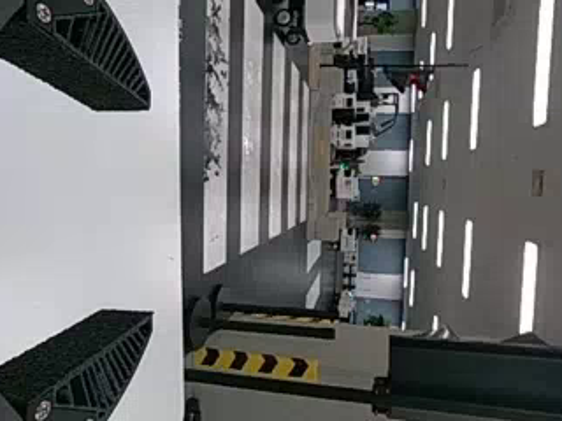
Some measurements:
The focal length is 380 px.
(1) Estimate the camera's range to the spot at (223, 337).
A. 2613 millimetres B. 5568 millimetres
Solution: A
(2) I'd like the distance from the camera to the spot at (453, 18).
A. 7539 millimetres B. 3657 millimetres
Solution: A
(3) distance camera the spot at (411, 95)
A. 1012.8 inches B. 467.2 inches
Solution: B
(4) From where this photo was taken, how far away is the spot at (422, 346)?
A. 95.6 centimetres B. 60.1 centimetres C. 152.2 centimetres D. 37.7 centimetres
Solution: C
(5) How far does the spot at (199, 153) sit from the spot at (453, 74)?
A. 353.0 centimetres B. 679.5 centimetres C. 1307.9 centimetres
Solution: B
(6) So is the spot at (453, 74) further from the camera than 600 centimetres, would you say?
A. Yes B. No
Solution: A
